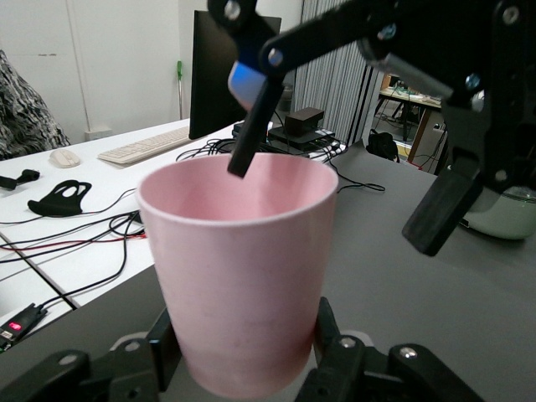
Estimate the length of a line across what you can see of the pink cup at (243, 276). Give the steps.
True size ≈ 5.1 cm
Opposite edges: (158, 276), (322, 276)
Apparent size = 322 − 158 = 164 px
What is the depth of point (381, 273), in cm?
71.5
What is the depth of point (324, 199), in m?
0.09
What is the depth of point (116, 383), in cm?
8.8
